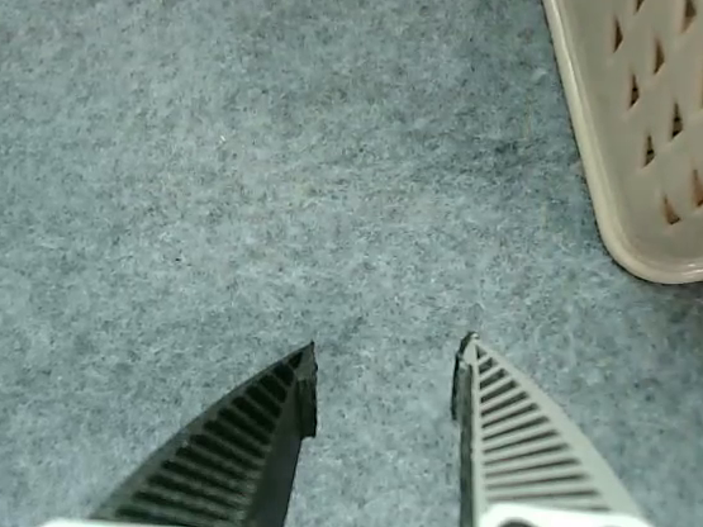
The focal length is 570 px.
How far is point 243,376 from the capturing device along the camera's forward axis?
17.5 centimetres

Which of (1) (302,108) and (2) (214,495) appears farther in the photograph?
(1) (302,108)

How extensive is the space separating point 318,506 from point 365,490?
0.014m

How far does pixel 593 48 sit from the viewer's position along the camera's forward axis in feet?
0.546

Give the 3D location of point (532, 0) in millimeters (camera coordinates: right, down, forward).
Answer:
(59, -86, 190)

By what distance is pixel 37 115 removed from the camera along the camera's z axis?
0.203 m

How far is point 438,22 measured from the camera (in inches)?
7.58

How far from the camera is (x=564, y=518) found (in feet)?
0.241

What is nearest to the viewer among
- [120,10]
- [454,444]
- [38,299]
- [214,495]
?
[214,495]

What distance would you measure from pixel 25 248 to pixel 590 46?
18.9cm

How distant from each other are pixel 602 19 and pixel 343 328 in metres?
0.112

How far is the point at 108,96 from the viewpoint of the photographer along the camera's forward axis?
20.1 cm

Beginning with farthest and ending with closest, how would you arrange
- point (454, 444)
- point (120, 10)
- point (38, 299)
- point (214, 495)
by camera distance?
point (120, 10)
point (38, 299)
point (454, 444)
point (214, 495)

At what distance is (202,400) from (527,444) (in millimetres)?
112

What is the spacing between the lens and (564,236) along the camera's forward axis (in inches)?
6.84

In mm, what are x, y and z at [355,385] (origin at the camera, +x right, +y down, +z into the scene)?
(1, 37, 170)

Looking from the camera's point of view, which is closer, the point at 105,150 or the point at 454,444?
the point at 454,444

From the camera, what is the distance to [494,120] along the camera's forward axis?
0.602 feet

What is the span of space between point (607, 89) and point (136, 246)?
0.495 feet

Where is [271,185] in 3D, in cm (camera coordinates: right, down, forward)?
(-2.6, -2.5, 18.7)

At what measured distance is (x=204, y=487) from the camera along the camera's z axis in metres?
0.089

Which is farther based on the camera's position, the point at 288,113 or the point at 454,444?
the point at 288,113
